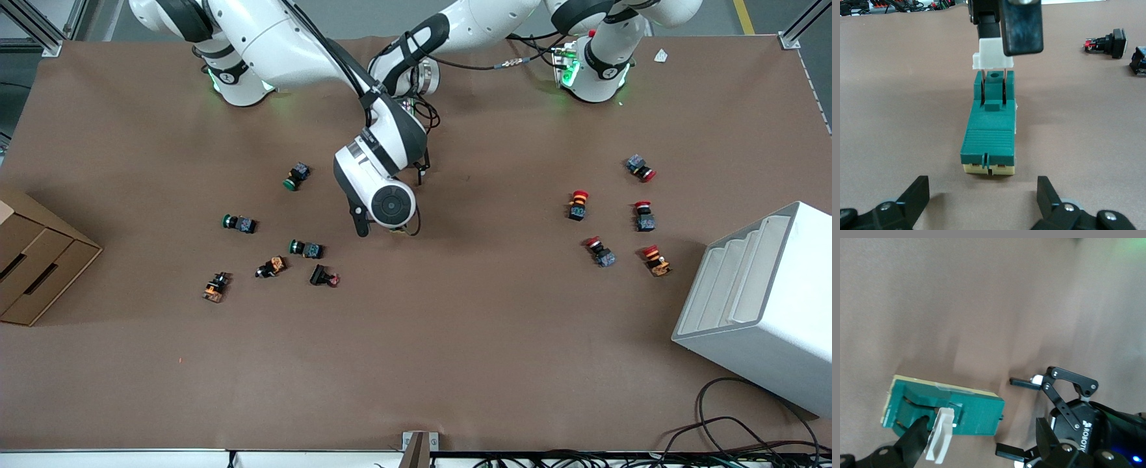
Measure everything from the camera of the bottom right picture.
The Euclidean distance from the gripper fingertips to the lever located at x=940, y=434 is 42 millimetres.
